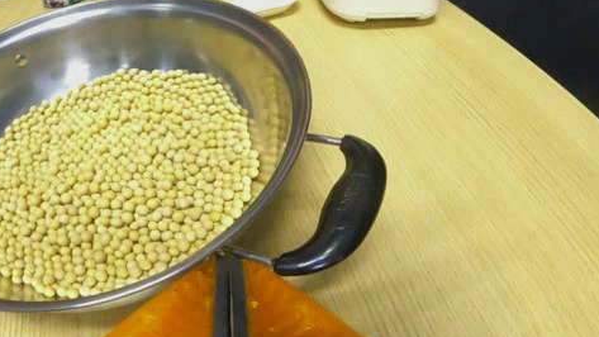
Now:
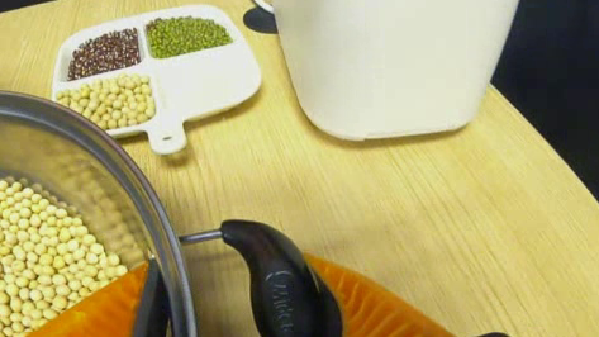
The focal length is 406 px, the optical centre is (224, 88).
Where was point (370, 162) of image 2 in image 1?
[374, 37]
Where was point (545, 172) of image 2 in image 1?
[492, 46]
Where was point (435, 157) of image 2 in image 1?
[413, 34]
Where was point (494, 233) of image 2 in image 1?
[455, 68]
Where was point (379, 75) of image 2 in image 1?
out of view
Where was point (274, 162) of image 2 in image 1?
[312, 35]
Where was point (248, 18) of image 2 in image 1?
out of view
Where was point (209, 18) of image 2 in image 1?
out of view
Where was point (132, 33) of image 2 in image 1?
out of view
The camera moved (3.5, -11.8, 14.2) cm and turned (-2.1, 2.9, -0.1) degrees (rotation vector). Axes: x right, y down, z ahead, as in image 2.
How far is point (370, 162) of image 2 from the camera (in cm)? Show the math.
Same point in image 1: (374, 37)
Lens distortion: too large to triangulate
Depth ≈ 22.3 cm
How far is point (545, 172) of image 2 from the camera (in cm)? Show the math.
Same point in image 1: (492, 46)
Lens distortion: too large to triangulate
Depth ≈ 19.3 cm
